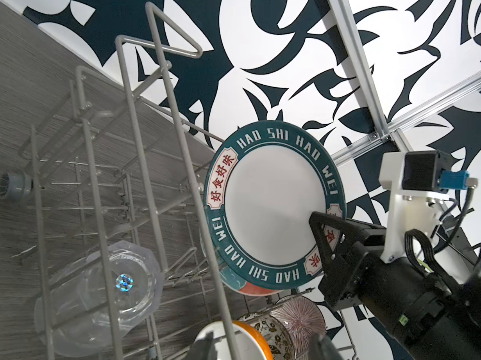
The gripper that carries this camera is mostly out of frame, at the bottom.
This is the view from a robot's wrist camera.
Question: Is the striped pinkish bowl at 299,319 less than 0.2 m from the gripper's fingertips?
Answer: no

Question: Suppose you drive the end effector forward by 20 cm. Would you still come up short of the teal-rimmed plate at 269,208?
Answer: yes

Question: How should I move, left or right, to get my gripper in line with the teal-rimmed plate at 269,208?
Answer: right

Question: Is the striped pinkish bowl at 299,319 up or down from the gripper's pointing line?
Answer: down

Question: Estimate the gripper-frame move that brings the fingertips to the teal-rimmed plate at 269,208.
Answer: 0.016 m right, 0.071 m down and 0.247 m forward

